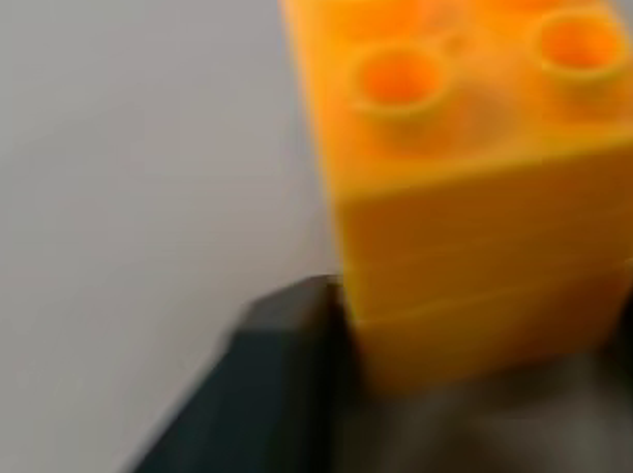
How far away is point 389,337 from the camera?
0.09 metres

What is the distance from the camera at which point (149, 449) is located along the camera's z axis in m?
0.07

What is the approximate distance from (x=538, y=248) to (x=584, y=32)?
2.1 cm

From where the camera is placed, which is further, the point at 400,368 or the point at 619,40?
the point at 400,368

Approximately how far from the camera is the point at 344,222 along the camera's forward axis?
0.244ft

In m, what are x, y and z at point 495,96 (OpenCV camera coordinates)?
(0.017, -0.013, 0.075)

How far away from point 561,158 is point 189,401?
3.9 cm

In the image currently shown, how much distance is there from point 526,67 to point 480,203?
0.01 m

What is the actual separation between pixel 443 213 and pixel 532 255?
0.01 m

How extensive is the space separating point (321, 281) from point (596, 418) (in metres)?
0.04

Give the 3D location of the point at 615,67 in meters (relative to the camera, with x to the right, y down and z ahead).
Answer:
(0.027, -0.015, 0.071)

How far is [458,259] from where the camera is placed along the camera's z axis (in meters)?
0.08

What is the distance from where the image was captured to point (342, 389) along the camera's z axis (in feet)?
0.32

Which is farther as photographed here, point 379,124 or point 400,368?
point 400,368

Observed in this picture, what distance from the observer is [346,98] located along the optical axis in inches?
3.13

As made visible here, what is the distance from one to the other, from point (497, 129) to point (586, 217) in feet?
0.04

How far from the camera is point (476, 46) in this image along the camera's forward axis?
0.08 meters

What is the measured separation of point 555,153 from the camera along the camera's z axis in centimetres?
7.0

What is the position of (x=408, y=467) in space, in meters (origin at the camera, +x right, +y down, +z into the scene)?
(0.010, 0.026, 0.090)

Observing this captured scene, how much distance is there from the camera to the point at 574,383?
3.65 inches
